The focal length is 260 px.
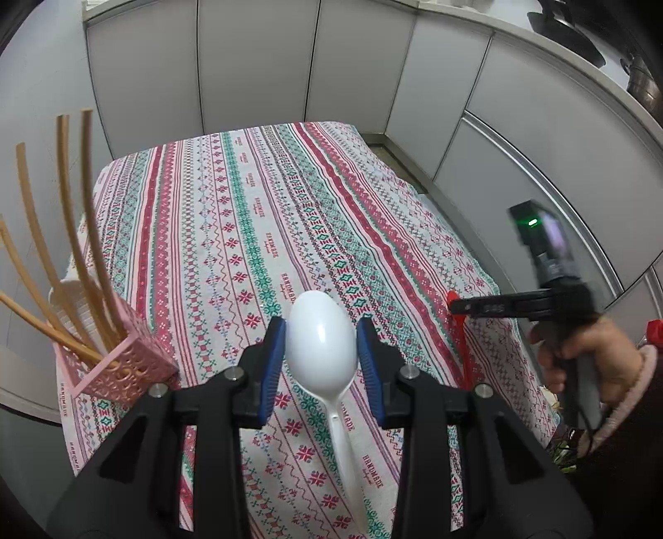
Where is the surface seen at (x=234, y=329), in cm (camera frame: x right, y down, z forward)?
(-9.0, 6.8, 24.7)

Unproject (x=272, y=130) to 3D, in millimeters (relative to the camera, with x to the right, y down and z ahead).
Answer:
(-107, -290, 496)

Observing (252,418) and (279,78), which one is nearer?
(252,418)

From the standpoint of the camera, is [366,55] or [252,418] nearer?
[252,418]

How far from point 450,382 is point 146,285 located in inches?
14.90

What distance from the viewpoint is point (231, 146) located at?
445 millimetres

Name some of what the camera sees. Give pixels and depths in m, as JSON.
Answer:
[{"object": "pink holder", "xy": [124, 373], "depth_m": 0.130}, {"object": "white spoon", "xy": [320, 344], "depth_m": 0.107}]

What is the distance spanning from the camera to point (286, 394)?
0.705 feet

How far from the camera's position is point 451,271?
0.332m

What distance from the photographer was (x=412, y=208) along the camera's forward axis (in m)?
0.399

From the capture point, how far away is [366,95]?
3.000 ft

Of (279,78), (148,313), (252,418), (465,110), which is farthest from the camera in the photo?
(279,78)

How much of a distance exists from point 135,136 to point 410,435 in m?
1.051

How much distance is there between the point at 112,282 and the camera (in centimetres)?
24.8

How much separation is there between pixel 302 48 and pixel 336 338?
3.186 ft

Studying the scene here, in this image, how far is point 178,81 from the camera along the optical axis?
23.17 inches

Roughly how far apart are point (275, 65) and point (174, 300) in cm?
85.6

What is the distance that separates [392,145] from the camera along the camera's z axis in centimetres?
110.7
